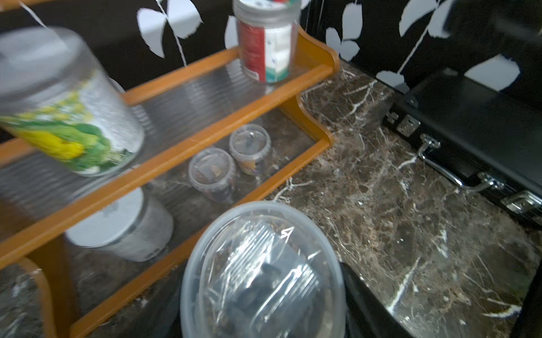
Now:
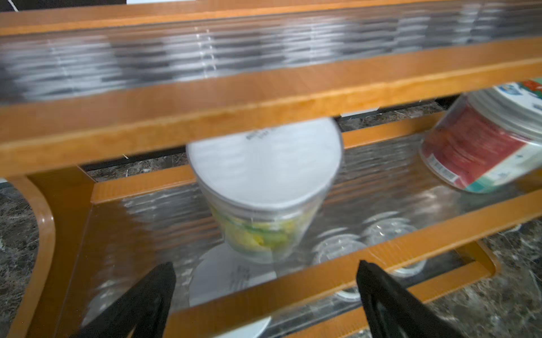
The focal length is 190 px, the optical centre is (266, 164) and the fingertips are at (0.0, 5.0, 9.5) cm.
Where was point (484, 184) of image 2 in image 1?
[272, 73]
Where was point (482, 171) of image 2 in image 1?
[263, 63]
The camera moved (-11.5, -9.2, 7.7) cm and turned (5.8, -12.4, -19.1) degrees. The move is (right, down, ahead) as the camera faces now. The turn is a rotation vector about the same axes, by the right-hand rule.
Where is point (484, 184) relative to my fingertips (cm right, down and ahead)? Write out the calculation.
Match in image 1: (272, 73)
Lens distortion: small
Corrected for the turn = (272, 73) rotated by (-5.8, 12.4, 19.1) degrees = (339, 105)
Parallax in x = 339 − 484 = -145 px
Pixels from centre = 339 − 266 = 73 px
Depth = (focal length × move right − pixels from centre × move ahead) ÷ parallax = (190 × (-11.5) − 73 × 7.7) ÷ (-145) = (-2185 − 562.1) ÷ (-145) = -2747.1 ÷ (-145) = 18.9 cm
Right of the camera = (x − centre x) × depth ÷ focal length = (484 − 266) × 18.9 ÷ 190 = 21.7 cm
Down from the camera = (y − centre y) × depth ÷ focal length = (184 − 164) × 18.9 ÷ 190 = 2.0 cm
Offset = (right, down, depth) − fingertips = (21.7, 2.0, 18.9) − (0.0, 5.0, 9.5) = (21.7, -3.0, 9.4) cm
Would the fingertips close on that exact spot? no
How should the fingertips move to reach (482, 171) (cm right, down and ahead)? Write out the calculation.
Match in image 1: (263, 63)
Lens distortion: small
Corrected for the turn = (263, 63) rotated by (-5.8, 12.4, 19.1) degrees = (333, 94)
Parallax in x = 333 − 482 = -149 px
Pixels from centre = 333 − 266 = 67 px
Depth = (focal length × move right − pixels from centre × move ahead) ÷ parallax = (190 × (-11.5) − 67 × 7.7) ÷ (-149) = (-2185 − 515.9) ÷ (-149) = -2700.9 ÷ (-149) = 18.1 cm
Right of the camera = (x − centre x) × depth ÷ focal length = (482 − 266) × 18.1 ÷ 190 = 20.6 cm
Down from the camera = (y − centre y) × depth ÷ focal length = (171 − 164) × 18.1 ÷ 190 = 0.7 cm
Offset = (right, down, depth) − fingertips = (20.6, 0.7, 18.1) − (0.0, 5.0, 9.5) = (20.6, -4.3, 8.6) cm
Would the fingertips close on that exact spot? no
